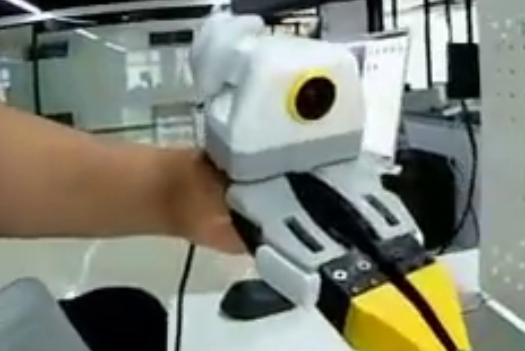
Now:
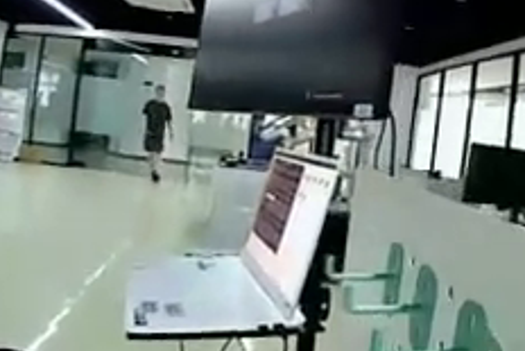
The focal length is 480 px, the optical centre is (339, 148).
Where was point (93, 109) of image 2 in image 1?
[54, 91]
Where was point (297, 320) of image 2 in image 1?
[394, 171]
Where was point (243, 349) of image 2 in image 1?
hidden
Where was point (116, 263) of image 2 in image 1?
hidden
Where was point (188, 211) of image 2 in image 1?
hidden
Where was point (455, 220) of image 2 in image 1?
out of view
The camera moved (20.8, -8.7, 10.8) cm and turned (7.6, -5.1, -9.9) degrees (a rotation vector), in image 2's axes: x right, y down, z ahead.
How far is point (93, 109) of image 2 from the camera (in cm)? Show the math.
In image 1: (54, 91)
Lens distortion: too large to triangulate
Depth ≈ 511.0 cm
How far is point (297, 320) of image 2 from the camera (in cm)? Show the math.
In image 1: (394, 171)
Lens distortion: too large to triangulate
Depth ≈ 67.2 cm
